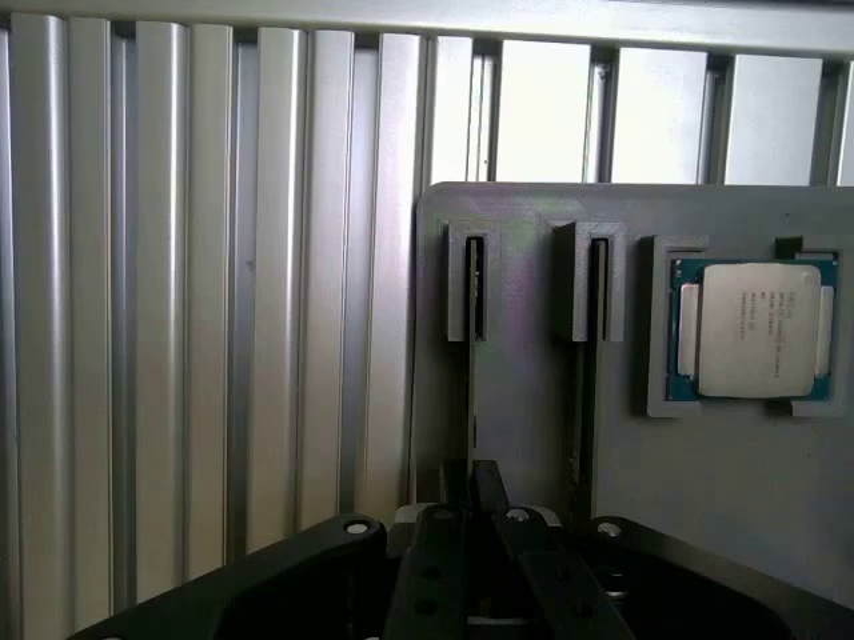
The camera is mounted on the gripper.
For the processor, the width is 0.051 m.
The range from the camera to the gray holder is 0.179 m.
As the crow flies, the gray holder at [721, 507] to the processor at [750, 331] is 0.064 m.
